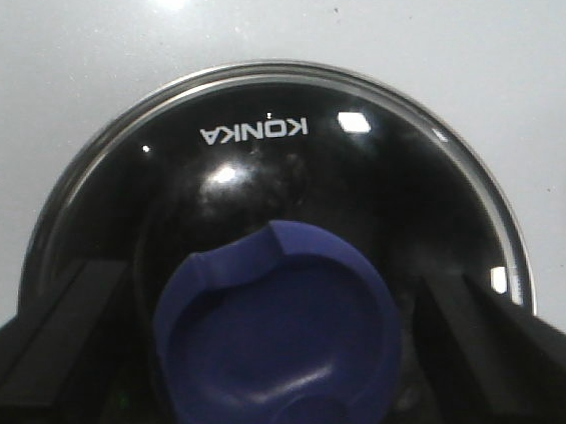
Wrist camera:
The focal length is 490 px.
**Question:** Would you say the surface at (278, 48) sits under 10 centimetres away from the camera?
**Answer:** no

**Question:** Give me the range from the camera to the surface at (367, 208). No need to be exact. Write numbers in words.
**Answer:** sixteen centimetres

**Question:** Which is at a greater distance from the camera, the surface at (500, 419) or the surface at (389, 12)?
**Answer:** the surface at (389, 12)

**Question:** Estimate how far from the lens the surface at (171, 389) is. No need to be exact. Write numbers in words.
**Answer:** eleven centimetres

